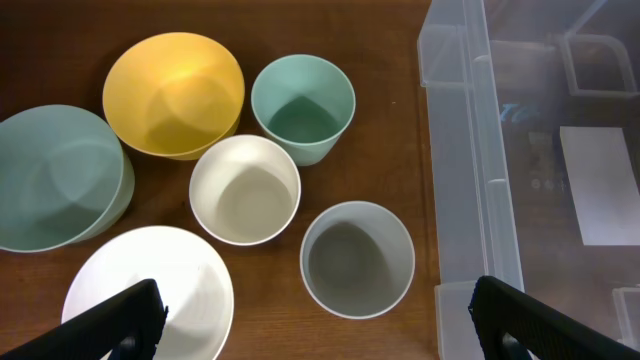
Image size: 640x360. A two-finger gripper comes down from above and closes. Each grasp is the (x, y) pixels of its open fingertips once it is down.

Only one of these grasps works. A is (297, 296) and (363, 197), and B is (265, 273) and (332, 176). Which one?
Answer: A

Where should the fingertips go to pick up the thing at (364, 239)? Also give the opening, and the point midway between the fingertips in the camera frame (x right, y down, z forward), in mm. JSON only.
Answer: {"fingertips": [[334, 201], [370, 322]], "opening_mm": 90, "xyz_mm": [23, 58, 239]}

